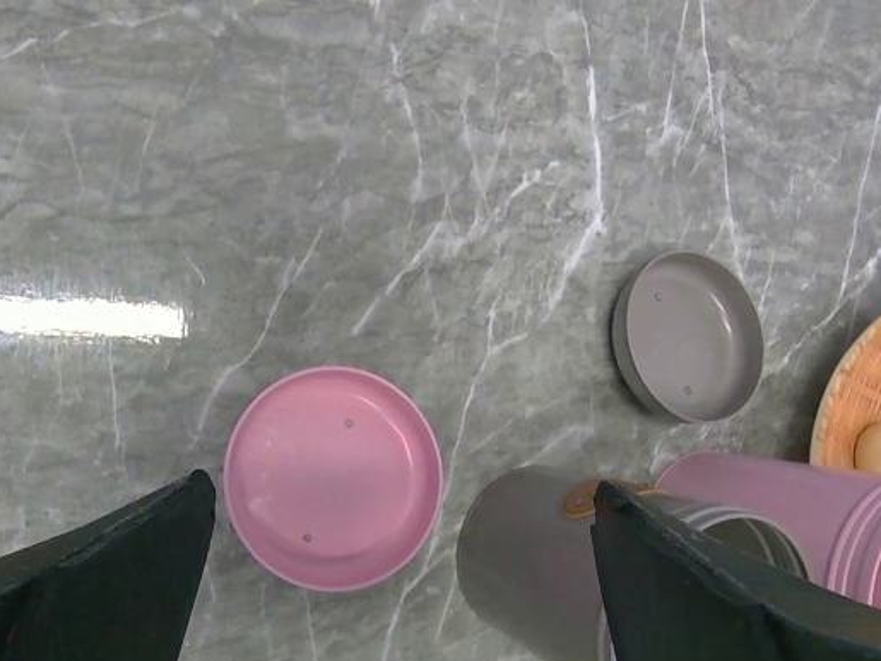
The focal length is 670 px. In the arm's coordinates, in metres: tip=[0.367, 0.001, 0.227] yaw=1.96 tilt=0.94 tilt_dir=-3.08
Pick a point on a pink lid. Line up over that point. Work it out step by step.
Pink lid: at (332, 461)
Spot straight below the gripper: (256, 443)
Offset right in the picture: about 0.039 m
Offset up in the picture: about -0.010 m
Picture right, in the arm's axes = (cos(yaw), sin(yaw)) = (cos(1.96), sin(1.96)) = (-0.379, 0.925)
Picture up, in the arm's axes = (-sin(yaw), cos(yaw)) = (-0.925, -0.379)
Move = offset right * picture right + offset up * picture up = 0.039 * (-0.379, 0.925) + (-0.010) * (-0.925, -0.379) = (-0.006, 0.040) m
Goal = tip + move = (0.367, 0.001) + (-0.006, 0.040) = (0.361, 0.041) m
Distance to move = sqrt((-0.006)^2 + 0.040^2) = 0.040 m
Lined up before the move (within 0.02 m)? 0.040 >= 0.02, so no
